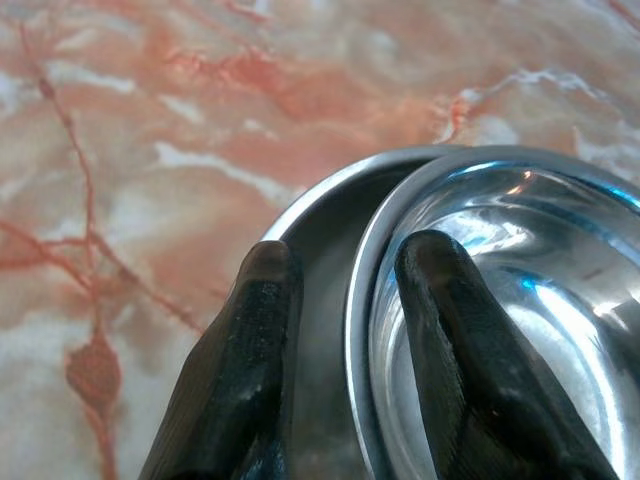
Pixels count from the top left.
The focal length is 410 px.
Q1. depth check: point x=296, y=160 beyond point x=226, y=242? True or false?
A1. True

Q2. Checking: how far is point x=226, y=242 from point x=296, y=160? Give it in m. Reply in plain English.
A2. In the real scene, point x=226, y=242 and point x=296, y=160 are separated by 0.052 m, point to point.

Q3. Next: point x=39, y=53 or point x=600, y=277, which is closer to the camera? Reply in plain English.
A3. In the depth comparison of point x=39, y=53 and point x=600, y=277, the closer one is point x=600, y=277.

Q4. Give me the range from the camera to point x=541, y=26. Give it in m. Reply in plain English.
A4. Point x=541, y=26 lies at roughly 0.301 m from the camera.

